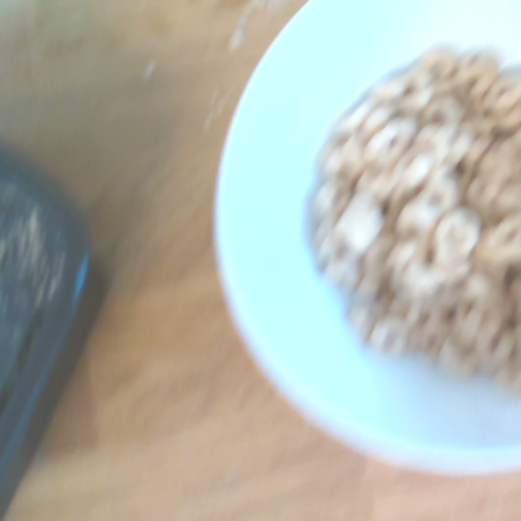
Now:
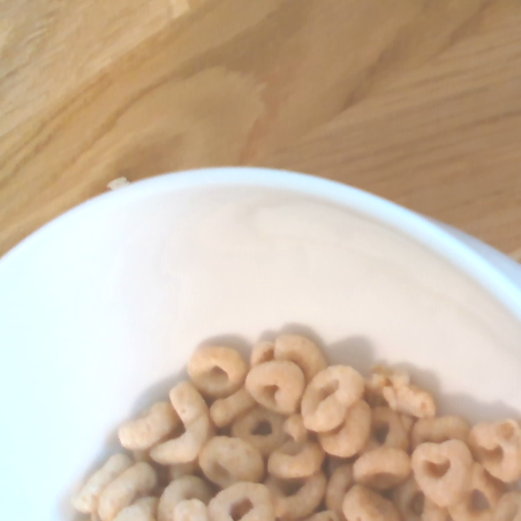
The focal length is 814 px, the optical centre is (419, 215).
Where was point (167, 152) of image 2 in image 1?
out of view
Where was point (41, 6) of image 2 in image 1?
out of view
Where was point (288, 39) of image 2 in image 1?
out of view
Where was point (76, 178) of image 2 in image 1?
out of view
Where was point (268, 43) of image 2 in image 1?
out of view
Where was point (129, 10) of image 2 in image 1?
out of view
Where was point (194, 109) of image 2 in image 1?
out of view
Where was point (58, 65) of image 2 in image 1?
out of view
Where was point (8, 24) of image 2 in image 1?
out of view
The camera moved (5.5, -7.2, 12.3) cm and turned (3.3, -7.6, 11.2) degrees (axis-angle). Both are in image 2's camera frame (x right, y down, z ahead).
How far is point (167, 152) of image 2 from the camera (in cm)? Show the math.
Match in image 1: out of view, so can't triangulate
Depth by eye: about 21.6 cm
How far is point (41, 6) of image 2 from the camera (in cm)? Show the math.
Match in image 1: out of view, so can't triangulate
Depth by eye: about 23.9 cm
